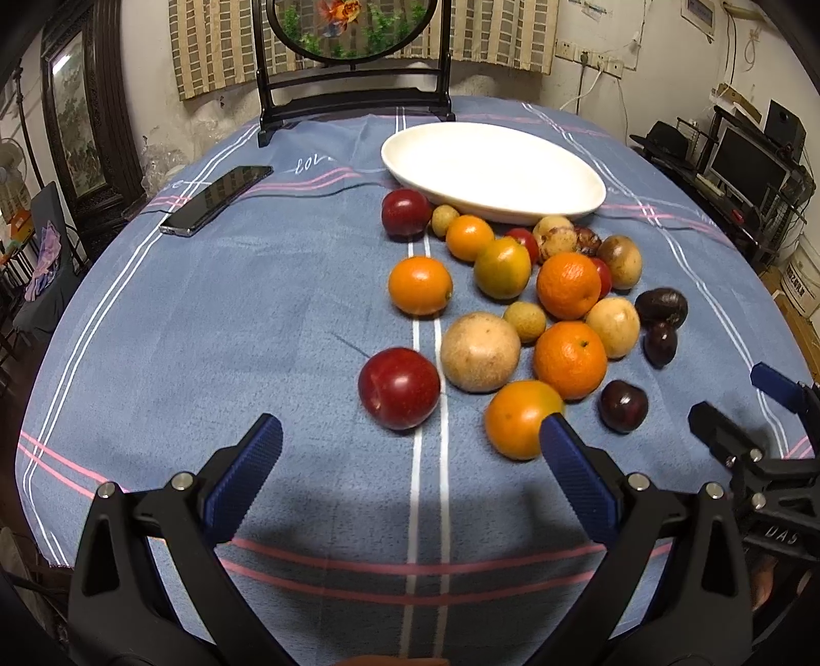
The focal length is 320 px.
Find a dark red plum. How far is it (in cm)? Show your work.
Pixel: (406, 213)
Edges: (381, 211), (430, 219)
Size in pixels = √((430 − 381)² + (219 − 211)²) = 50 px
Physical size ≈ 3.9 cm
Depth = focal length × physical size ÷ size in pixels = 320 × 3.9 ÷ 50 = 25.0 cm
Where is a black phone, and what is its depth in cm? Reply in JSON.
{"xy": [218, 199], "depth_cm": 30.1}
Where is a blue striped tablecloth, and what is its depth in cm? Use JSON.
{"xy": [231, 318], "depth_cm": 19.7}
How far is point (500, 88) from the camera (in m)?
0.932
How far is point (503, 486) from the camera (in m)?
0.130
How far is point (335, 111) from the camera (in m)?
0.535
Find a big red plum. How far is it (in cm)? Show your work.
Pixel: (398, 387)
Edges: (370, 358), (428, 416)
Size in pixels = √((428 − 370)² + (416 − 358)²) = 82 px
Physical size ≈ 3.7 cm
Depth = focal length × physical size ÷ size in pixels = 320 × 3.7 ÷ 82 = 14.4 cm
